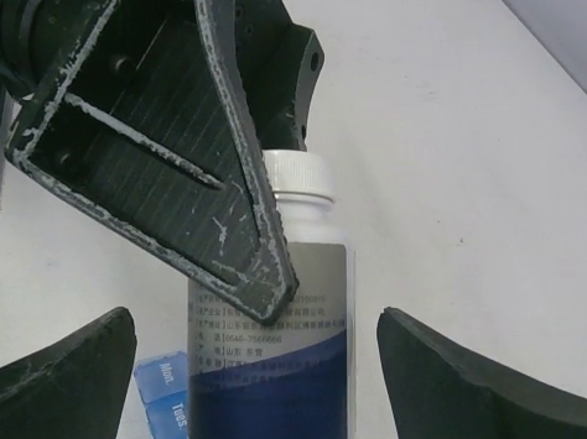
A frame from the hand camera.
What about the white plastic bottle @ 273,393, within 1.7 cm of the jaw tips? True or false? False
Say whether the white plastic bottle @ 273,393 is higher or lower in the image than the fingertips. Lower
